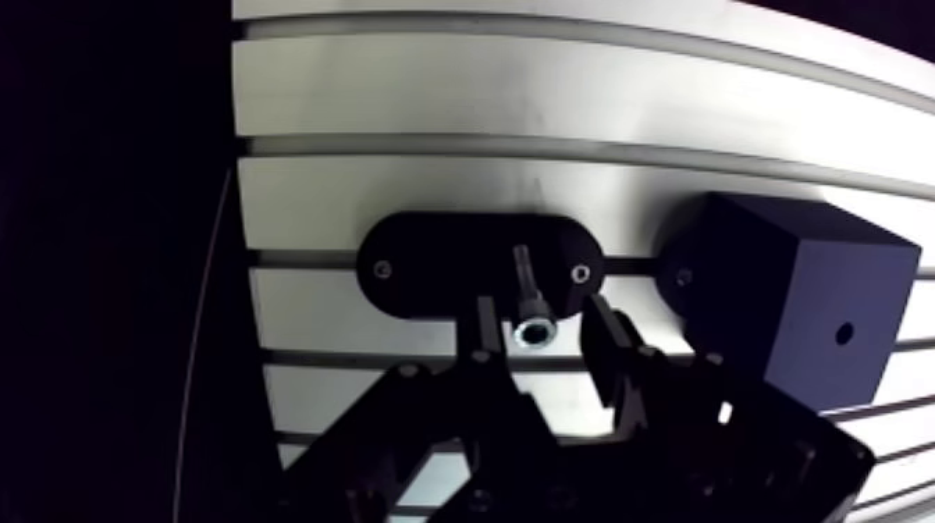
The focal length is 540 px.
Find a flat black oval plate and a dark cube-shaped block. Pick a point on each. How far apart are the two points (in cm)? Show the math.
Flat black oval plate: pixel (432, 267), depth ≈ 21.6 cm
Dark cube-shaped block: pixel (786, 313), depth ≈ 16.1 cm
Difference across the image ≈ 12.7 cm
Depth difference = 21.6 - 16.1 = 5.5 cm
Straight-line distance = √(difference across the image² + depth difference²) = √(12.7² + 5.5²) = 13.8 cm
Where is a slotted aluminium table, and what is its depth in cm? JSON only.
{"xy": [489, 99], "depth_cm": 20.5}
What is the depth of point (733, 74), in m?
0.20
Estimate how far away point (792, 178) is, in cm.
21.9
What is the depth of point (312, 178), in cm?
21.6
